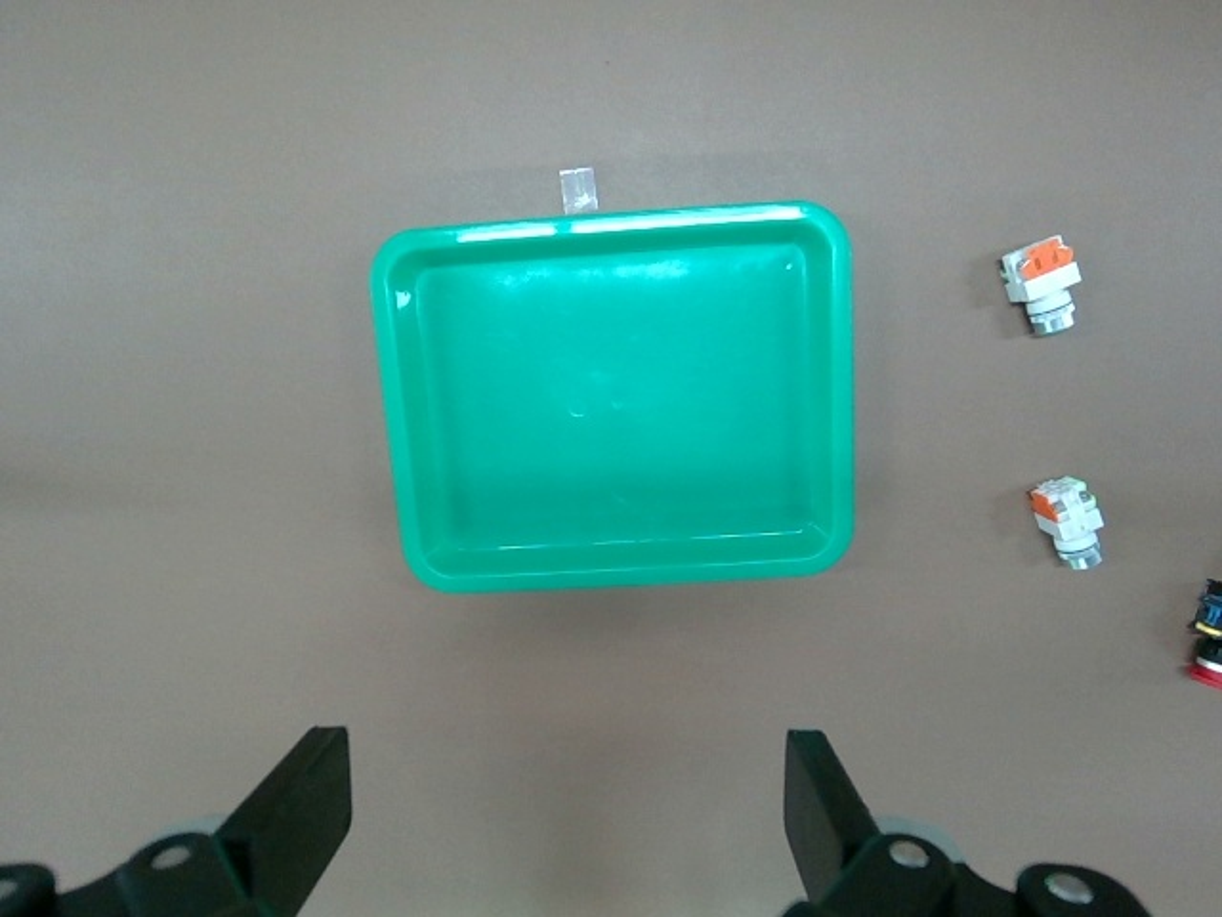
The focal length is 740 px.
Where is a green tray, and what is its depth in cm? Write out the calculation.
Pixel: (617, 390)
Endpoints: (386, 411), (849, 386)
Apparent span = √((849 − 386)² + (411 − 386)²) = 464 px
Physical span ≈ 33.3 cm
Depth = focal length × physical span / apparent span = 740 × 33.3 / 464 = 53.1 cm
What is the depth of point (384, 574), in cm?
60.1
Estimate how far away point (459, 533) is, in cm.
59.1
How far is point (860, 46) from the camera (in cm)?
50.3
